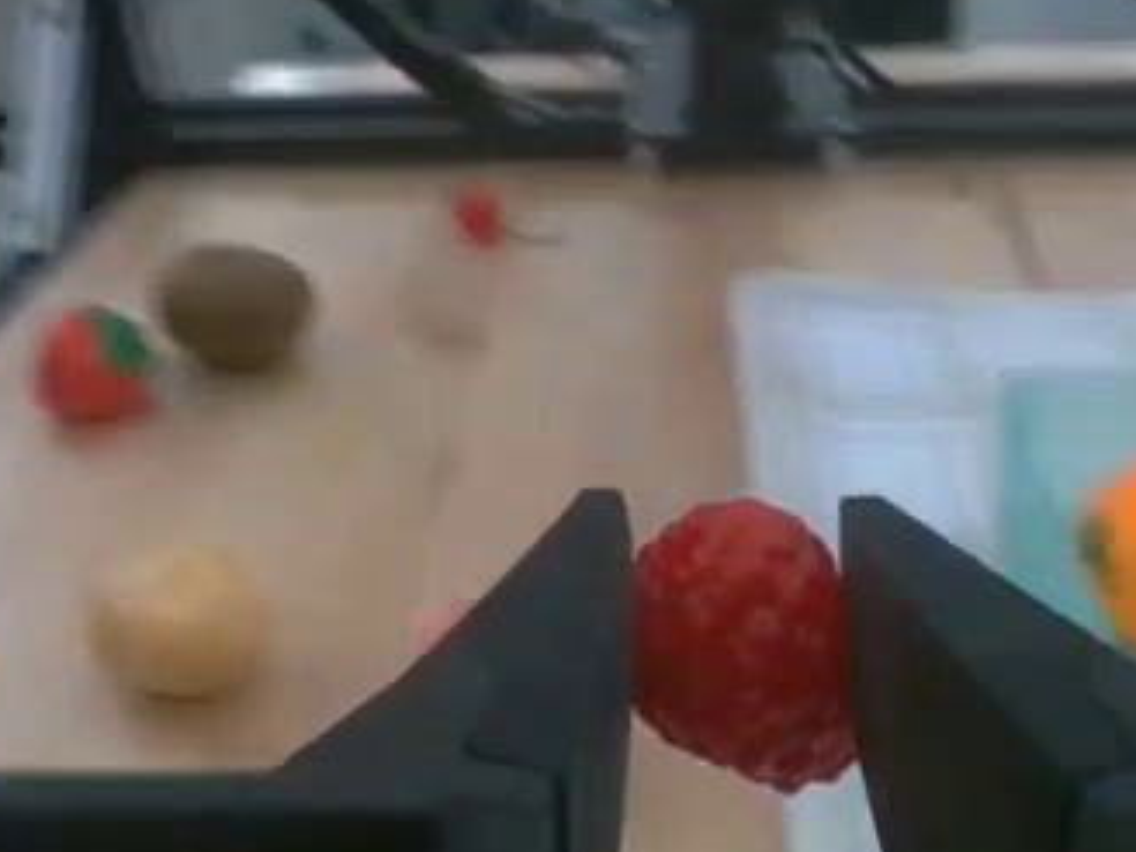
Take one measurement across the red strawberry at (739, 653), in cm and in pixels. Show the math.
Physical size: about 2.5 cm
Edge pixels: (726, 501), (750, 777)
Size in the image = sqrt((750 - 726)^2 + (777 - 501)^2) = 277 px
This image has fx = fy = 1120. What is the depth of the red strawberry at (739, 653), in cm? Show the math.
Distance from the camera = focal length * physical size / size in the image = 1120 * 2.5 / 277 = 10.1 cm
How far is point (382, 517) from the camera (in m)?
0.386
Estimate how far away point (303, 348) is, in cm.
48.3
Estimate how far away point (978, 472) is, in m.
0.386
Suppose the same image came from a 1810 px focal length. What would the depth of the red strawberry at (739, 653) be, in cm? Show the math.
Distance from the camera = focal length * physical size / size in the image = 1810 * 2.5 / 277 = 16.3 cm
